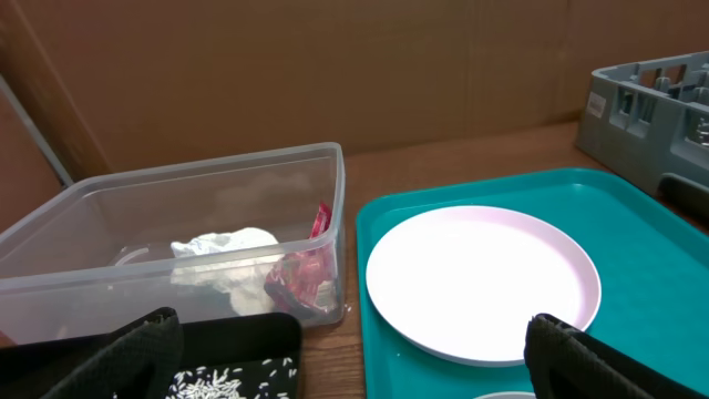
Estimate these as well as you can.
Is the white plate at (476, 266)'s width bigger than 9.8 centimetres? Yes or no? yes
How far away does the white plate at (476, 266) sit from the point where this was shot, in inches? 13.0 inches
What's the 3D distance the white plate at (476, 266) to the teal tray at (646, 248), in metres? 0.154 metres
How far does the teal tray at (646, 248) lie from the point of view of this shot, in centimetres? 32.4 centimetres
